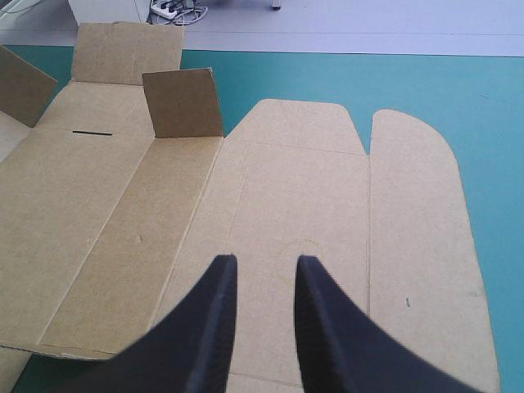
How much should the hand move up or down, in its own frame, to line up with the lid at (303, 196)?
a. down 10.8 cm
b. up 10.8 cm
a.

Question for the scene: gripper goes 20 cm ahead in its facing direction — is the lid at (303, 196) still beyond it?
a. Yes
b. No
a.

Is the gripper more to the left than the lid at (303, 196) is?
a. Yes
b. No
a.

